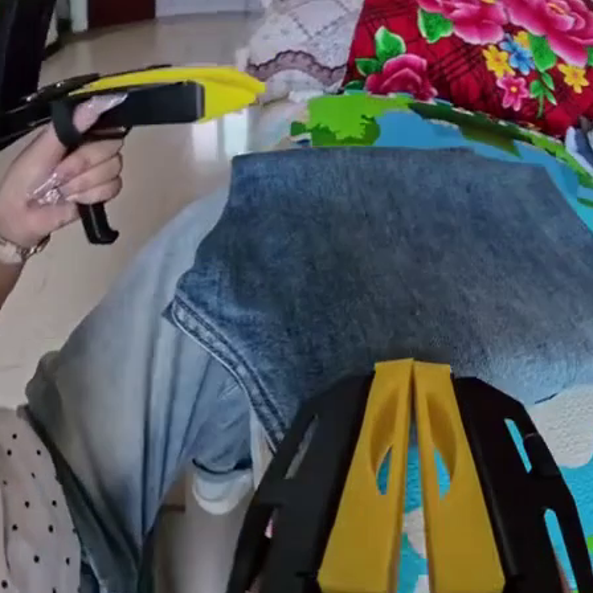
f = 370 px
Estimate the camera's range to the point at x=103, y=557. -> 32.4 cm
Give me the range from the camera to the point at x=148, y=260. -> 44.3 cm
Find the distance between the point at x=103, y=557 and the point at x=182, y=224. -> 38.3 cm
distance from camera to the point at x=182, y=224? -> 45.4 cm
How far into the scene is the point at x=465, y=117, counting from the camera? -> 61.2 cm
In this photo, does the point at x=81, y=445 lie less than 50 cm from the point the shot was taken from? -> yes
